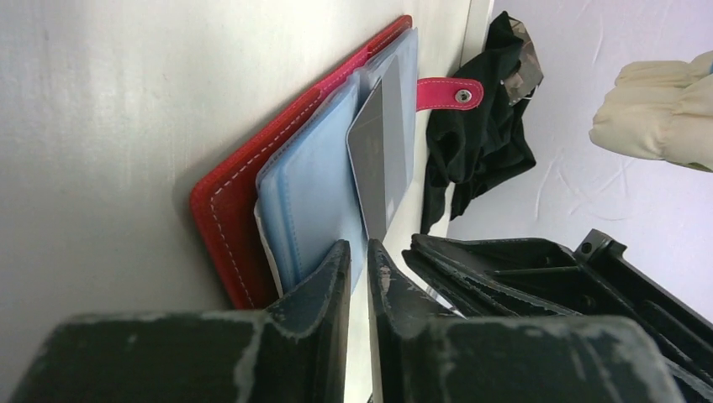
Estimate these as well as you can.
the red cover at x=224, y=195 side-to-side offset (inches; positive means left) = 1.2
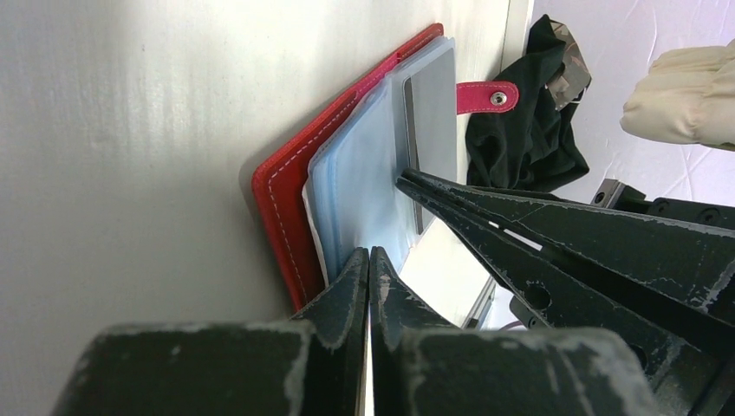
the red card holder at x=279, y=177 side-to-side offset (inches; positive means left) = 0.9
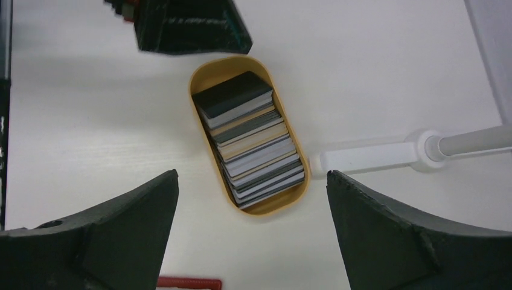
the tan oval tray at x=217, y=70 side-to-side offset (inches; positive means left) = 1.7
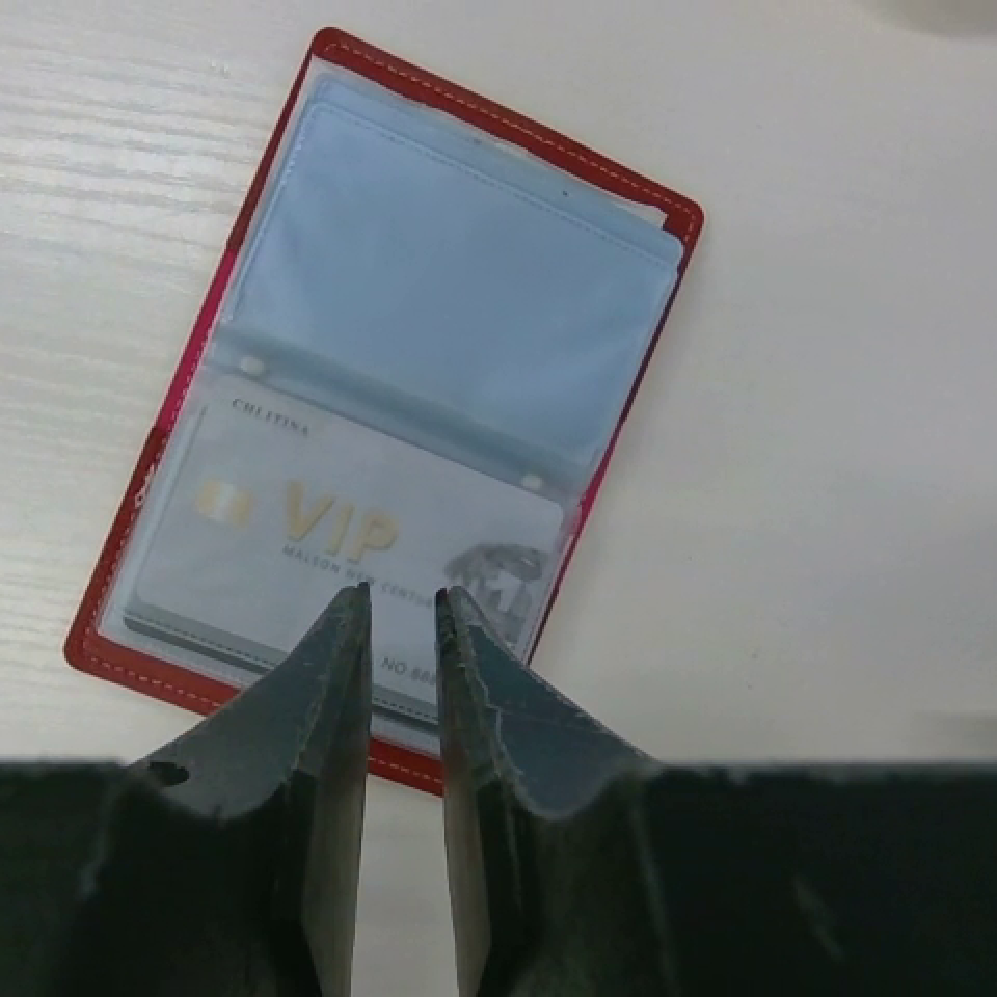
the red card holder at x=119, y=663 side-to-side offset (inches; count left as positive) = 2.5
